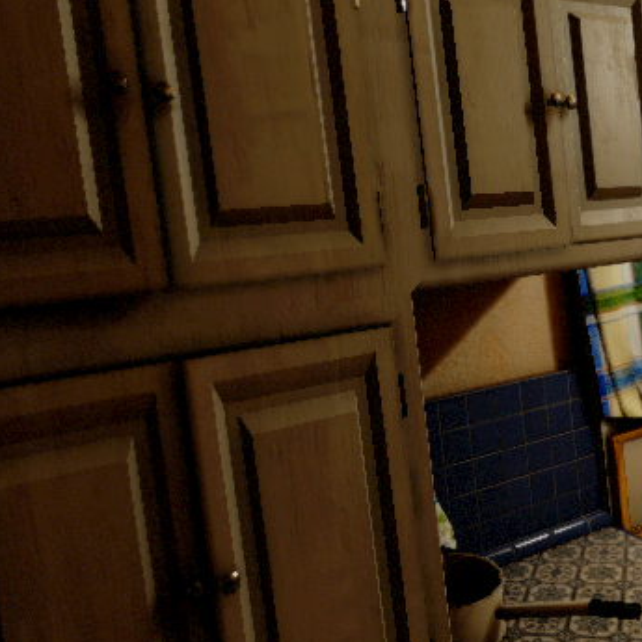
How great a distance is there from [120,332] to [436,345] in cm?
89

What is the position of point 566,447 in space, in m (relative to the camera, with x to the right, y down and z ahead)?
(0.67, 0.34, 1.56)

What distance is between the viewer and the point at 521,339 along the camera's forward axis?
1542 mm

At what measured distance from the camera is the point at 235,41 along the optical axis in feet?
2.53

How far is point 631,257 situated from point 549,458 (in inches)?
28.2

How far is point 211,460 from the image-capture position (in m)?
0.76

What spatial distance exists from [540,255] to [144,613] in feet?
2.50

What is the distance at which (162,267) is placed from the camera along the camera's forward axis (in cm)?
72

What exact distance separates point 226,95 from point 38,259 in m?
0.30

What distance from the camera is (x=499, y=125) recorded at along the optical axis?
0.90 metres

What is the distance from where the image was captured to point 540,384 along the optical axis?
1.53 meters

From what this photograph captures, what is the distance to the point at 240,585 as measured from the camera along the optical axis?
779 mm

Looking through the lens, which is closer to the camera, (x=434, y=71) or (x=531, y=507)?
(x=434, y=71)

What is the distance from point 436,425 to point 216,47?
38.7 inches

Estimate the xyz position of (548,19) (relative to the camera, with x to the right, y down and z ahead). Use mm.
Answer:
(374, -494, 932)

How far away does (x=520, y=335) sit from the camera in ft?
5.05

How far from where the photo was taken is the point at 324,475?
813 millimetres

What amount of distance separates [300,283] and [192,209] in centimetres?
17

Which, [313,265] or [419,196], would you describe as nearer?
[313,265]

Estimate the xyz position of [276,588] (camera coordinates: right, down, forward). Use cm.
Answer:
(-5, 35, 79)

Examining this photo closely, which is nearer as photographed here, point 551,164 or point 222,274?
point 222,274

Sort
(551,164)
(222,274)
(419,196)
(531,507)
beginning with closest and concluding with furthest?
(222,274)
(419,196)
(551,164)
(531,507)

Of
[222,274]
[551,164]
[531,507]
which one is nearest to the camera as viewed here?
[222,274]
